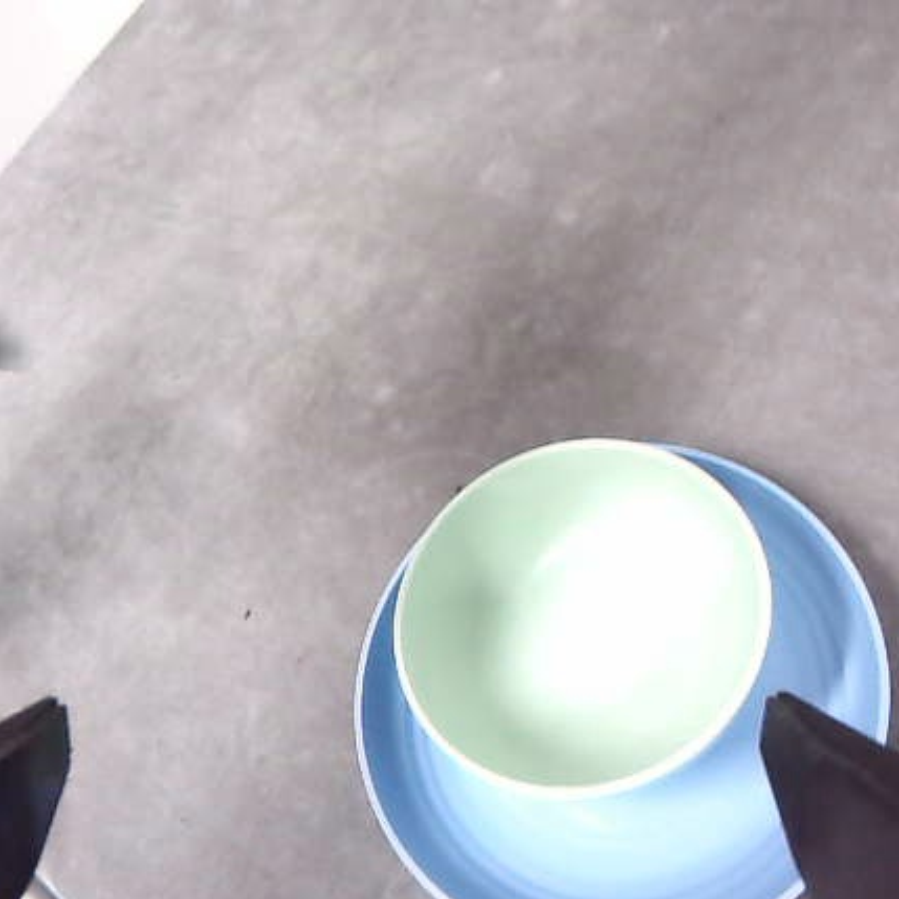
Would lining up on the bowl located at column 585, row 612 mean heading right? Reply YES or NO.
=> YES
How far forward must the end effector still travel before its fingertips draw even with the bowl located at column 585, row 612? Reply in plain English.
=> Counting only the direction the gripper points, the bowl located at column 585, row 612 is ahead of the jaw tips by 9.7 in.
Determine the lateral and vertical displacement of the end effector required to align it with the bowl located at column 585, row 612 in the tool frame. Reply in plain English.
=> The sideways and vertical offset from the gripper's axis to the bowl located at column 585, row 612 is 2.8 in to the right and 4.5 in down.
